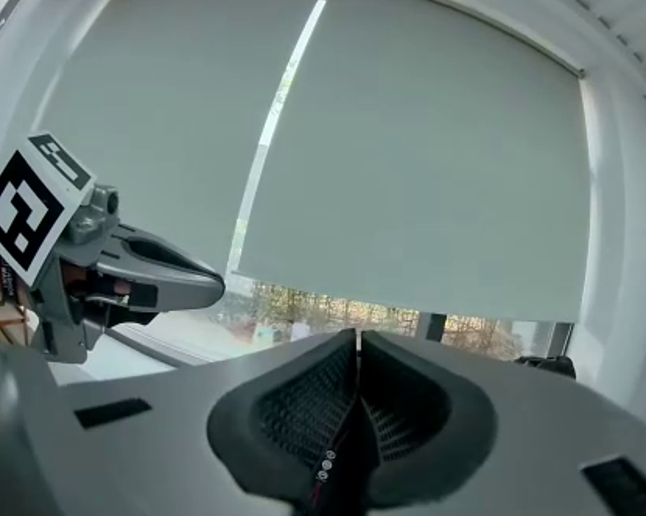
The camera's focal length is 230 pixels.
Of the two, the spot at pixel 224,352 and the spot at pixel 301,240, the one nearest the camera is the spot at pixel 301,240.
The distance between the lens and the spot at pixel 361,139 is 0.890 meters.
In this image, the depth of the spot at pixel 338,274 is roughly 0.942 meters.
